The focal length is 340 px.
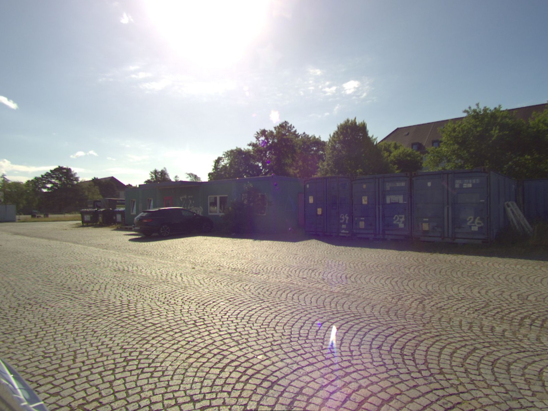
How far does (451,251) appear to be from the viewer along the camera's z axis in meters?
10.1

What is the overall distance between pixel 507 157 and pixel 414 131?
5183cm

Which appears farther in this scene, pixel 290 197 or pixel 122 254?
pixel 290 197

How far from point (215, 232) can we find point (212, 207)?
9.70 ft

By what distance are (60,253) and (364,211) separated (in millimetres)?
11142

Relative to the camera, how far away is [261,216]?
60.5 ft

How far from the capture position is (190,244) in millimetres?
13837

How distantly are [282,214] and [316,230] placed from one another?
3204 millimetres

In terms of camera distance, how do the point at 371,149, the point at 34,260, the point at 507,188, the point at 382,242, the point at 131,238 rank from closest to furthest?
1. the point at 34,260
2. the point at 382,242
3. the point at 507,188
4. the point at 131,238
5. the point at 371,149

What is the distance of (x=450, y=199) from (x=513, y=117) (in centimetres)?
2215

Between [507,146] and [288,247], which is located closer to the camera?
[288,247]

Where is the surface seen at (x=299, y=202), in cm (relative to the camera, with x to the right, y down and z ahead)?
(148, -14, 1958)

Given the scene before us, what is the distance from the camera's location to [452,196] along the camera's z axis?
464 inches

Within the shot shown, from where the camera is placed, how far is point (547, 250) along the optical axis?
9696 millimetres

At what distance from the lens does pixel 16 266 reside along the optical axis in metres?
8.87

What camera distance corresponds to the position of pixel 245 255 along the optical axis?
34.8 feet

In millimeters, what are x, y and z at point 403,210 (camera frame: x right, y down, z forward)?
(4953, 192, 12935)

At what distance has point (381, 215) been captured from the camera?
533 inches

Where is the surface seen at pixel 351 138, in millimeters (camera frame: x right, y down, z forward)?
(9850, -8252, 42943)

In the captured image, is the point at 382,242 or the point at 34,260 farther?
the point at 382,242

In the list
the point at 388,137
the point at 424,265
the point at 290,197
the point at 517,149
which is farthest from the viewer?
the point at 388,137

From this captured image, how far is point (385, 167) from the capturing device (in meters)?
41.5

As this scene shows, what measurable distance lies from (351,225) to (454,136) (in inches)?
825
